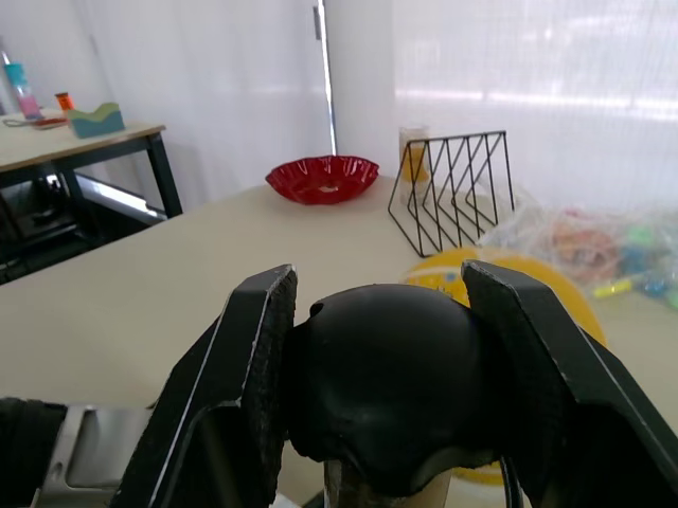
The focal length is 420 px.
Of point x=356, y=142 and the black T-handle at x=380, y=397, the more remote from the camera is point x=356, y=142.
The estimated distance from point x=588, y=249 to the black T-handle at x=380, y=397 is 58.2 centimetres.
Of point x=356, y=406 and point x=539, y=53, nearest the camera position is point x=356, y=406.
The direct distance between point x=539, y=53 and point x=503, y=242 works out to 36.8 centimetres.
